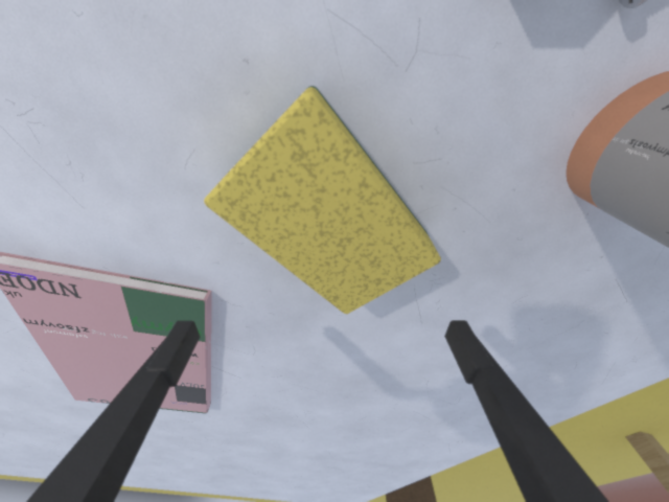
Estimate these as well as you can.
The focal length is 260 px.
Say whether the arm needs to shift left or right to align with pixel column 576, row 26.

right

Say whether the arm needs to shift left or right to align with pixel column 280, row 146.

left

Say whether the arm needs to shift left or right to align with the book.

left

